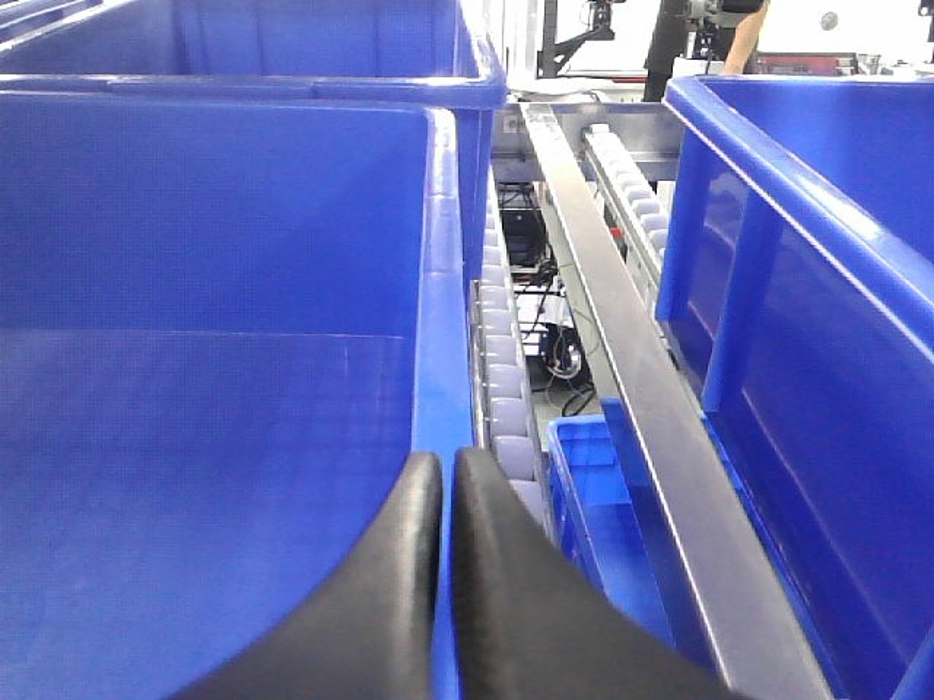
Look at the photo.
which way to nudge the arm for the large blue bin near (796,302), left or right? right
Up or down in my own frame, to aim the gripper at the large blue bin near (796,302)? down
